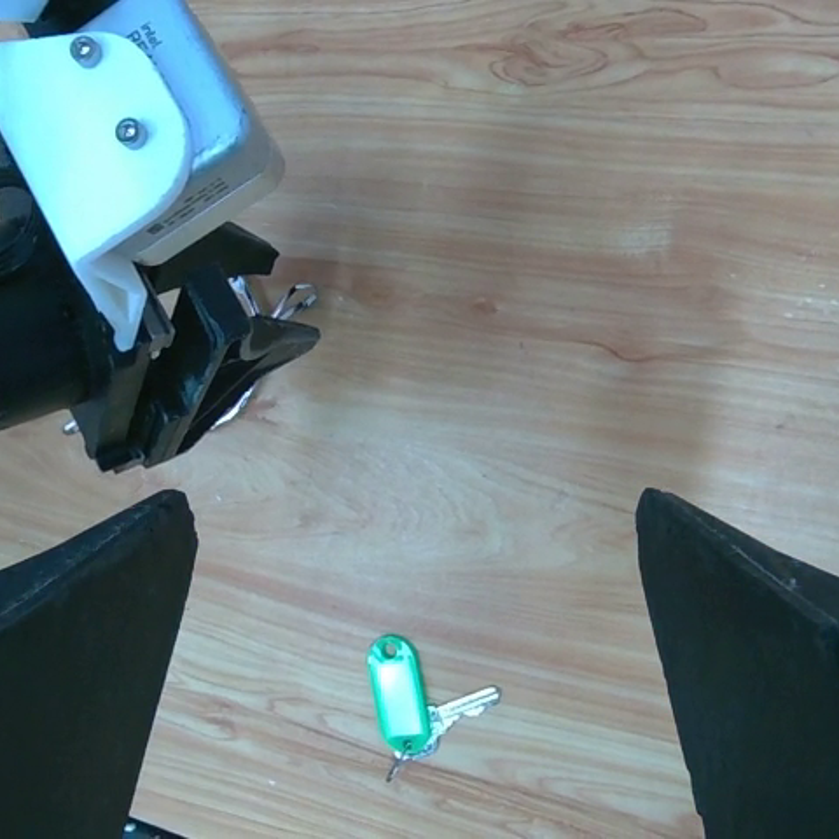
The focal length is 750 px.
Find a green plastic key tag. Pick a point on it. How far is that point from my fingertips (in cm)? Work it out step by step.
Where the fingertips would meet: pixel (385, 506), depth ~ 14.9 cm
Green plastic key tag: pixel (399, 694), depth ~ 31.2 cm
Forward = object depth - fingertip depth = 31.2 - 14.9 = 16.3 cm
Right of the fingertips ~ -0.1 cm
Down from the fingertips ~ 9.8 cm
Distance = sqrt(forward**2 + right**2 + down**2) = sqrt(16.3**2 + (-0.1)**2 + 9.8**2) = 19.0 cm
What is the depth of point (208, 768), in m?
0.344
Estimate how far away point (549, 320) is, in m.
0.298
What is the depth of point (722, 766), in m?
0.107
